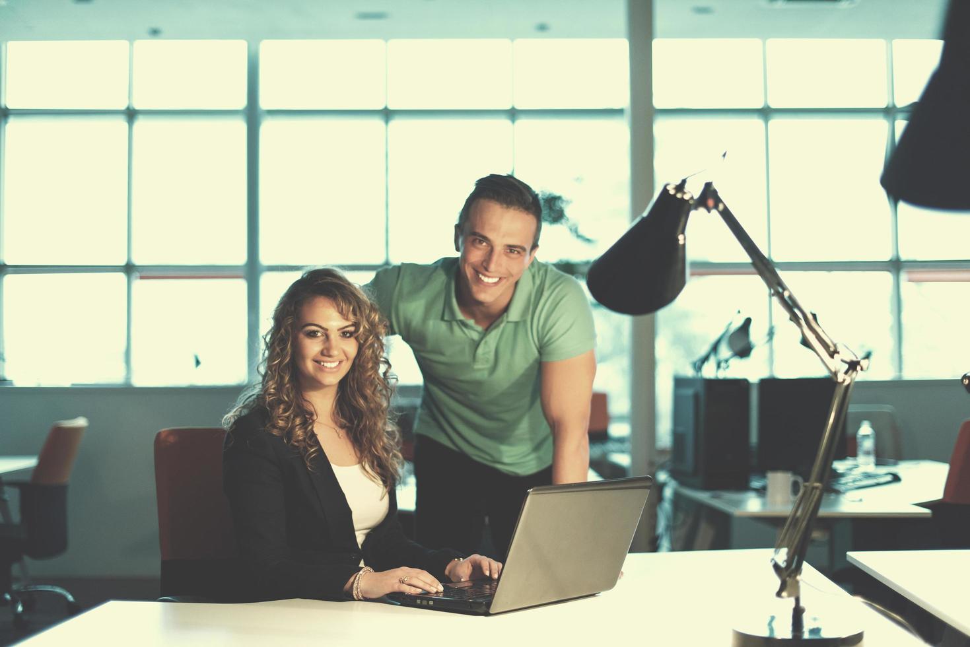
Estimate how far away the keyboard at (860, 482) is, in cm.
351.4
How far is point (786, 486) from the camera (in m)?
3.143
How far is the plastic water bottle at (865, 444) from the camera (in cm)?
406.6
